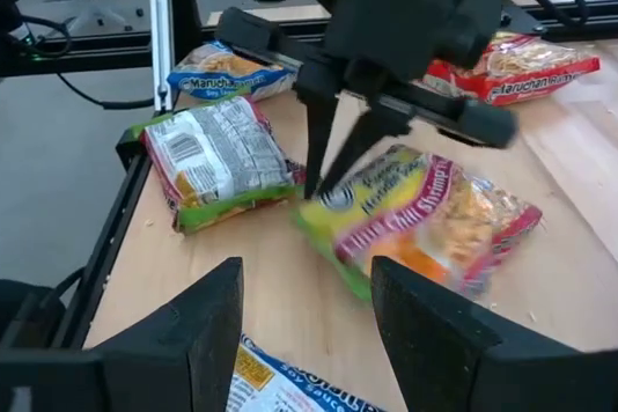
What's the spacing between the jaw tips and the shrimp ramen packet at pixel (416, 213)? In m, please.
About 0.131 m.
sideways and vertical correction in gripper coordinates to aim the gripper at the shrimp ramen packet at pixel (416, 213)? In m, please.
Right by 0.071 m; down by 0.026 m.
